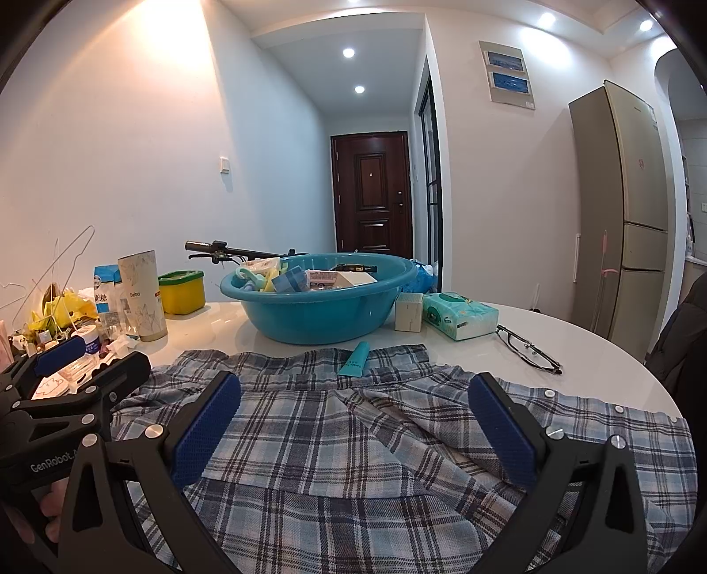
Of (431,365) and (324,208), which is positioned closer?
(431,365)

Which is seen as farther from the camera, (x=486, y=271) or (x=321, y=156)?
(x=321, y=156)

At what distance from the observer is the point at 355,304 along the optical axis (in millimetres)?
361

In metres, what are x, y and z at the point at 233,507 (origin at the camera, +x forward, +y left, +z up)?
(0.139, 0.087, -0.156)

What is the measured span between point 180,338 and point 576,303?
201.9 centimetres

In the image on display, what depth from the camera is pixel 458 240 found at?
1.45 m

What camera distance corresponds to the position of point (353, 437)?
213 millimetres

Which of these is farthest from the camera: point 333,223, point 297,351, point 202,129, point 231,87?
point 333,223

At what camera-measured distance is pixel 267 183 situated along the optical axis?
1816 millimetres

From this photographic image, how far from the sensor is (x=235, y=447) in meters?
0.20

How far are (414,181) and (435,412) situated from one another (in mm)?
3792

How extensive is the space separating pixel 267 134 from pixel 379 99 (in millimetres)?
1941

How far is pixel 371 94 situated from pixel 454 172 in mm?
2228

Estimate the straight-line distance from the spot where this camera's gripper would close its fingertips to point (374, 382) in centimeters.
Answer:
18.8

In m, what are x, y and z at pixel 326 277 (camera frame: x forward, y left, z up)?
(0.415, 0.039, 0.027)

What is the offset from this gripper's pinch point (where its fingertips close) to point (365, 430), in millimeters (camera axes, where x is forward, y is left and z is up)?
(91, -11, -83)

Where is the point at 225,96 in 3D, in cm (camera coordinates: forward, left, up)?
(113.2, 73.6, 115.6)

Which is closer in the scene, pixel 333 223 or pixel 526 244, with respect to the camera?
pixel 526 244

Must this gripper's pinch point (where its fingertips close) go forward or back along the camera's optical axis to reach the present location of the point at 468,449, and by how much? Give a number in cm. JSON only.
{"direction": "forward", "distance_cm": 5.2}

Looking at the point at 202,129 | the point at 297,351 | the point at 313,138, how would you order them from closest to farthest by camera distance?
the point at 297,351 < the point at 202,129 < the point at 313,138

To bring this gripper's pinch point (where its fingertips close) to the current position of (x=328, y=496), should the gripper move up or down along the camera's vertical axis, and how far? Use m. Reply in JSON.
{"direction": "down", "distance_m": 0.109}

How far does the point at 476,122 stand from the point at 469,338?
4.720 ft

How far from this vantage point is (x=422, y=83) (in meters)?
1.86

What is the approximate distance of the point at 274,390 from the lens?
0.29 m

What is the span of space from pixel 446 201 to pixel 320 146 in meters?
2.39

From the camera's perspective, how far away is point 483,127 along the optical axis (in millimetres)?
1212

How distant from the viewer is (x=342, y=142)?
3695 mm
